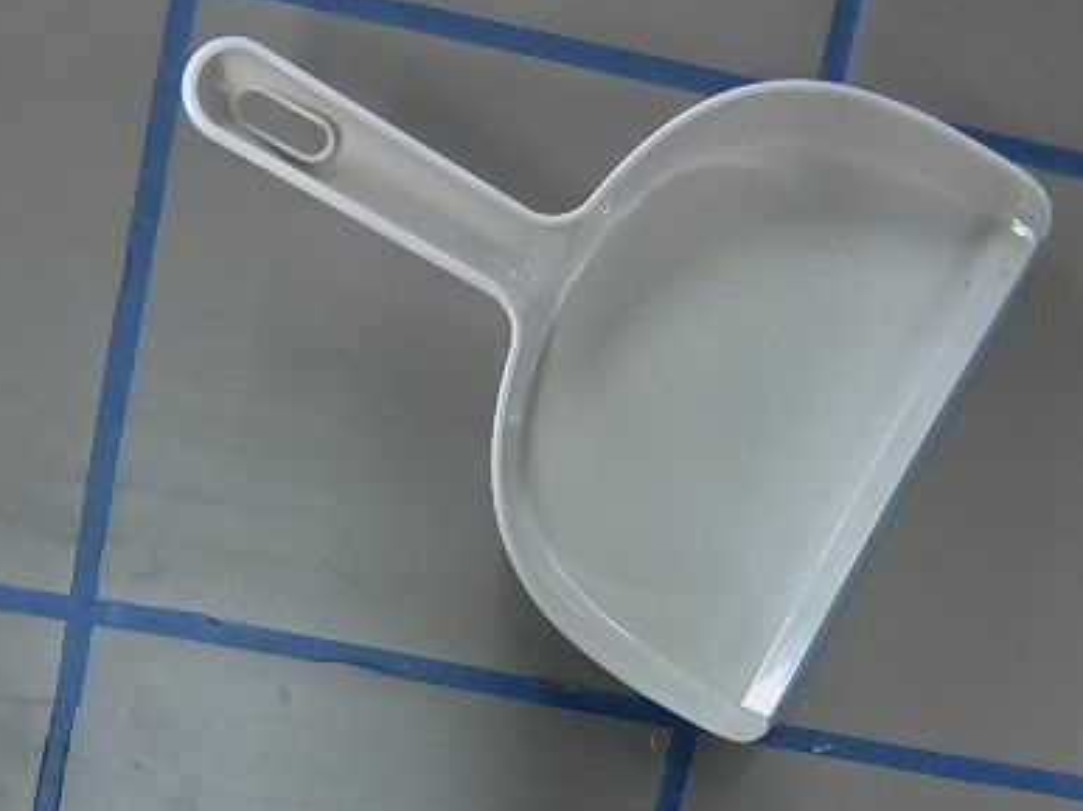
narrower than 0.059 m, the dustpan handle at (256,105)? yes
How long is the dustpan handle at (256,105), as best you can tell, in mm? That's around 143 mm.
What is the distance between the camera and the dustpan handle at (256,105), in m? It's roughly 0.460 m from the lens.
